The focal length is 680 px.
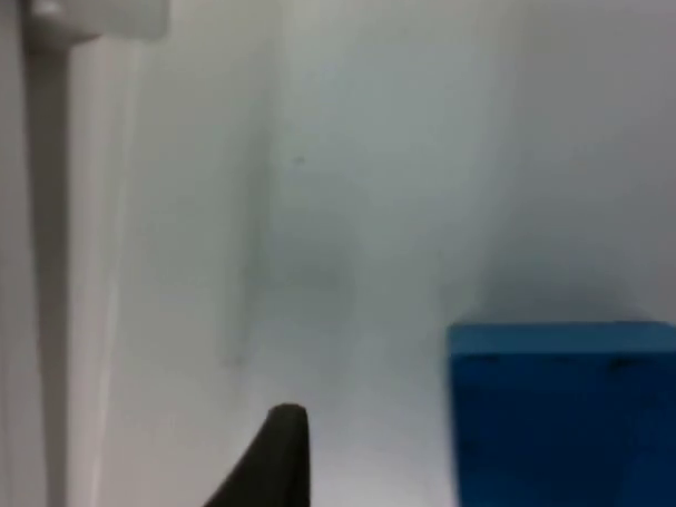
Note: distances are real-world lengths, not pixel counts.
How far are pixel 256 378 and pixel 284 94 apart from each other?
0.247 ft

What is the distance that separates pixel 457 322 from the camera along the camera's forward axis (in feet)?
0.56

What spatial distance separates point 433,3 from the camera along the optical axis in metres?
0.17

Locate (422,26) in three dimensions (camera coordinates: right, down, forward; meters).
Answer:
(0.021, -0.058, 0.175)

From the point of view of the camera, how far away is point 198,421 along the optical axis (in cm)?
18.0

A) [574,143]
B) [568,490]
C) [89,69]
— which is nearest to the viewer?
[568,490]

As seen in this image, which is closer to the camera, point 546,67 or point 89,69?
point 546,67

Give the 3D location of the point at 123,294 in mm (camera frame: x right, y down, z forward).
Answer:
(-58, 11, 185)

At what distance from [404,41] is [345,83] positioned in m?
0.02

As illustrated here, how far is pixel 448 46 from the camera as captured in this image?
173mm

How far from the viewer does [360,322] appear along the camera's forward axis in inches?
6.85

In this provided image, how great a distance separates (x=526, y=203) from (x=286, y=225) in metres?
0.06

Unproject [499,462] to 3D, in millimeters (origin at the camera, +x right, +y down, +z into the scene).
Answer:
(28, 37, 119)

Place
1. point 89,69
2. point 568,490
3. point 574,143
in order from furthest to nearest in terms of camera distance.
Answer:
point 89,69, point 574,143, point 568,490

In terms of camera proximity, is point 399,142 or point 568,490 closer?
point 568,490

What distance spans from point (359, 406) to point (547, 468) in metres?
0.06

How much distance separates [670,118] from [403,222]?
67mm

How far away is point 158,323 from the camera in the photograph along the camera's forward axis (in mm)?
183

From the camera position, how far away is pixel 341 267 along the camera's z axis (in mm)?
175

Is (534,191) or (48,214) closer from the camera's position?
(534,191)

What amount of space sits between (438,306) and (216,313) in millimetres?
59

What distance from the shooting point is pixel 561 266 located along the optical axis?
0.17 meters

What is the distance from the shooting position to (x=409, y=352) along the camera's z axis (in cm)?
17.1
